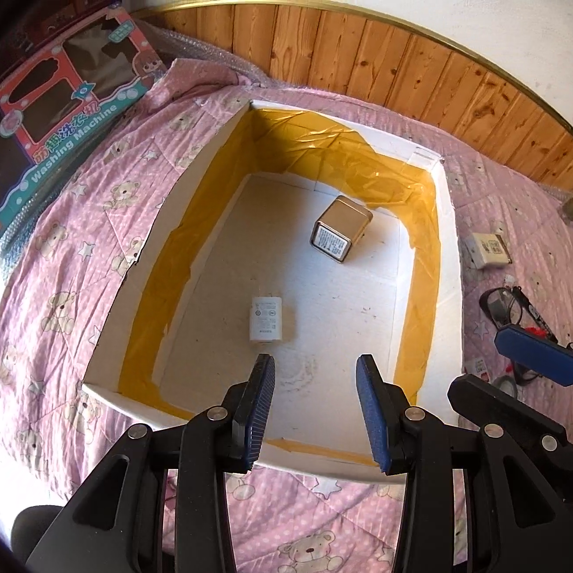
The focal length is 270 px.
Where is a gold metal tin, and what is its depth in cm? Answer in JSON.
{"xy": [341, 229], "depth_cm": 27.4}
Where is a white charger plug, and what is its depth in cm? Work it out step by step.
Pixel: (266, 319)
Opposite edges: (266, 296), (266, 342)
Apparent size = 342 - 296 = 46 px
True size ≈ 4.3 cm
Distance = focal length * true size / apparent size = 270 * 4.3 / 46 = 25.2 cm
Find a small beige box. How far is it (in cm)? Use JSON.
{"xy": [488, 250], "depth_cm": 33.7}
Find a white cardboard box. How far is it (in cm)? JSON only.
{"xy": [448, 246], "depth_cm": 20.5}
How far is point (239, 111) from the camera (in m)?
0.226
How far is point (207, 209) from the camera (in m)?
0.248
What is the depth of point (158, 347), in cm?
21.1
